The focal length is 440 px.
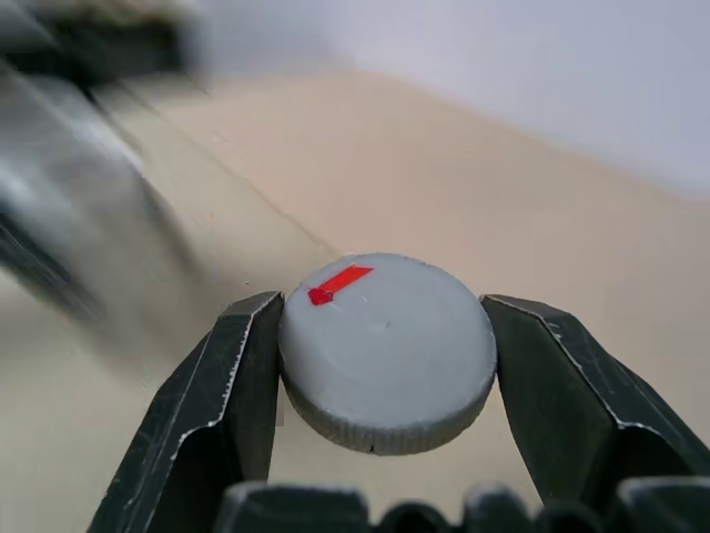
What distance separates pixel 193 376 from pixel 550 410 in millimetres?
56

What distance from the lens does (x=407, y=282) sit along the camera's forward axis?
0.100 metres

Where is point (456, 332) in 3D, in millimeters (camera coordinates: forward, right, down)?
(89, 22, 14)

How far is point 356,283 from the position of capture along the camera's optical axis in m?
0.099

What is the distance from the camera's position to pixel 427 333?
8.9 centimetres

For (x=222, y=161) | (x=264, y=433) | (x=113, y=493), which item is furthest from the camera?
(x=222, y=161)

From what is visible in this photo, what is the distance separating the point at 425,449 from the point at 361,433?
0.042 ft

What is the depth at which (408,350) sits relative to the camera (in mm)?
86

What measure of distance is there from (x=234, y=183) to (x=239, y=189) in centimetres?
1.5

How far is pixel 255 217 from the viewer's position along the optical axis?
45.4 cm

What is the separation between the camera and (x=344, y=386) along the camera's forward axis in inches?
3.17

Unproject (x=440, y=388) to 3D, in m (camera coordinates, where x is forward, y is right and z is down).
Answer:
(0.080, 0.017, 0.022)

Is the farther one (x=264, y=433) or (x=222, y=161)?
(x=222, y=161)

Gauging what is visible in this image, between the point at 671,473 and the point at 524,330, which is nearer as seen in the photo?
the point at 671,473

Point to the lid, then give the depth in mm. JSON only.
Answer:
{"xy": [387, 350], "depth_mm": 86}

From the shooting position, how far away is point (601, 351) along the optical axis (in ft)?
0.226

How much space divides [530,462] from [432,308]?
0.112ft

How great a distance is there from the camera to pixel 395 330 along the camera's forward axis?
89mm
